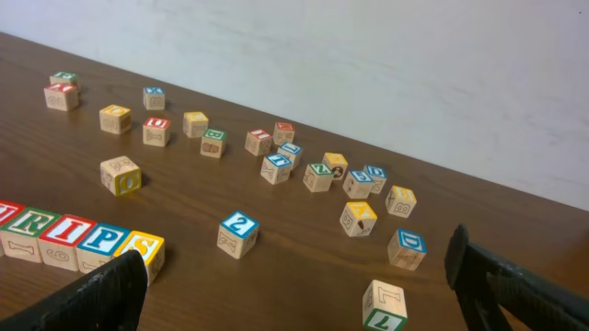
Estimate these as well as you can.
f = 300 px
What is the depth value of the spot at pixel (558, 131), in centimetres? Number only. 53.6
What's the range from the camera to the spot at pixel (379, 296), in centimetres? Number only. 26.3
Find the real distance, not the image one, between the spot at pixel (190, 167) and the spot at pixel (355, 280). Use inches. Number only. 10.0
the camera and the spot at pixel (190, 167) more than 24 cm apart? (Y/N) Y
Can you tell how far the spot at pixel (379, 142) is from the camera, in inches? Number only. 24.1
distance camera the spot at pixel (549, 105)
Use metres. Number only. 0.519
